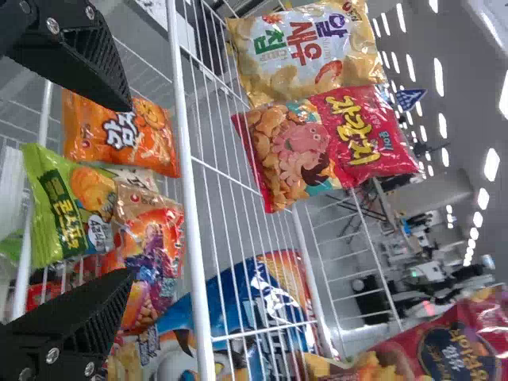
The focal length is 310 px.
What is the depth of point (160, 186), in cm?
66.5
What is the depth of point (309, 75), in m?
0.503
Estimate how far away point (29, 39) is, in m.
0.098
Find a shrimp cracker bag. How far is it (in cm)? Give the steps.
Position in the image: (297, 53)
Edges: (238, 64), (373, 37)
Apparent span = sqrt((373 - 238)^2 + (64 - 37)^2) = 138 px
Real span: about 22.8 cm
Distance from the camera = focal length * real span / apparent span = 310 * 22.8 / 138 = 51.2 cm
